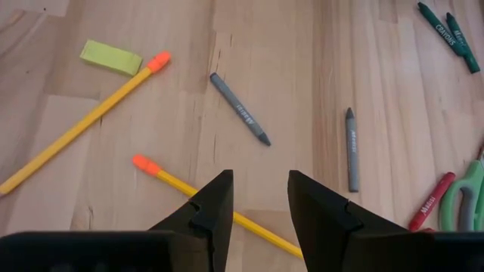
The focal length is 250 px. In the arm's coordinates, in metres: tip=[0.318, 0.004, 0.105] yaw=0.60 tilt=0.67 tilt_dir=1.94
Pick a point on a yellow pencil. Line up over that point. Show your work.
Yellow pencil: pixel (246, 223)
Where the gripper would land: (228, 196)
Gap right in the image ≈ 0.015 m
Gap up in the image ≈ -0.022 m
Image right, in the arm's axes = (cos(yaw), sin(yaw)) = (cos(0.60), sin(0.60)) = (0.825, 0.565)
Image up, in the arm's axes = (-sin(yaw), cos(yaw)) = (-0.565, 0.825)
Move = gap right · image right + gap up · image up = 0.015 · (0.825, 0.565) + (-0.022) · (-0.565, 0.825) = (0.025, -0.010) m
Goal = tip + move = (0.318, 0.004) + (0.025, -0.010) = (0.343, -0.006) m
Distance to move = √(0.025² + (-0.010)²) = 0.027 m
Already lined up (within 0.02 m)? 0.027 ≥ 0.02, so no
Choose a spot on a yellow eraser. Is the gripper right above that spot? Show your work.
Yellow eraser: pixel (110, 57)
Where the gripper would land: (228, 196)
Gap right in the image ≈ -0.112 m
Gap up in the image ≈ 0.120 m
Image right, in the arm's axes = (cos(yaw), sin(yaw)) = (cos(0.60), sin(0.60)) = (0.825, 0.565)
Image up, in the arm's axes = (-sin(yaw), cos(yaw)) = (-0.565, 0.825)
Move = gap right · image right + gap up · image up = -0.112 · (0.825, 0.565) + 0.120 · (-0.565, 0.825) = (-0.160, 0.036) m
Goal = tip + move = (0.318, 0.004) + (-0.160, 0.036) = (0.158, 0.040) m
Distance to move = √((-0.160)² + 0.036²) = 0.164 m
Lined up (within 0.02 m)? 0.164 ≥ 0.02, so no
